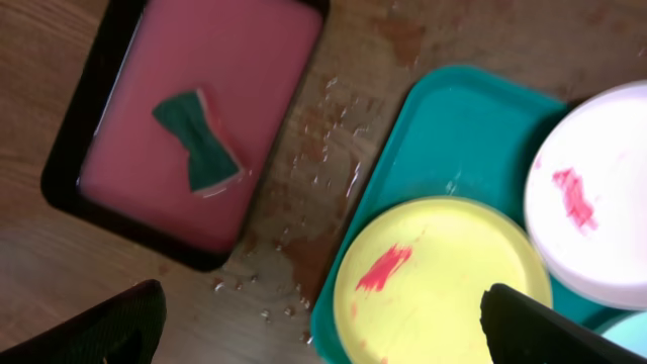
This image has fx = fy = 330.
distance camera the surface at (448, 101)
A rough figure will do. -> 30 cm
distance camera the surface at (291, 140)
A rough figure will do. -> 31 cm
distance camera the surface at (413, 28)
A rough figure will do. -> 31 cm
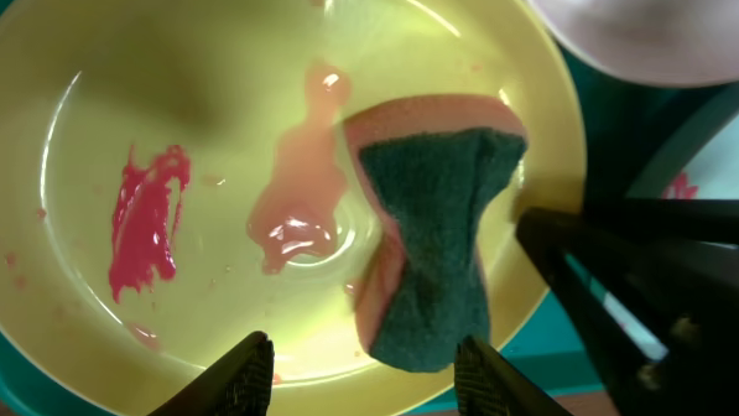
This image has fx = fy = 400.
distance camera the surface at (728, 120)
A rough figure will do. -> 15 cm
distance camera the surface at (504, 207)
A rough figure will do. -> 15 cm
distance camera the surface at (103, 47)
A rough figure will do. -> 10 cm
